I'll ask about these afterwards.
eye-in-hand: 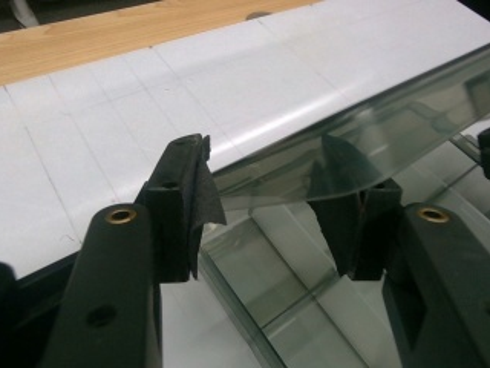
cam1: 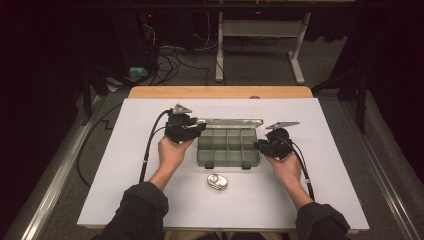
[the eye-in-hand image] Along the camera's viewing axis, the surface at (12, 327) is 6.1 cm out.
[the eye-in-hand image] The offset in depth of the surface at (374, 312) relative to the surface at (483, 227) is -3.0 cm.
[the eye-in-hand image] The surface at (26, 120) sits 23.7 cm from the camera.
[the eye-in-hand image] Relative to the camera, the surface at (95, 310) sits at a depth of 5.4 cm.
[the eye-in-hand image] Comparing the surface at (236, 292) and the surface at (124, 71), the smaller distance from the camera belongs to the surface at (236, 292).
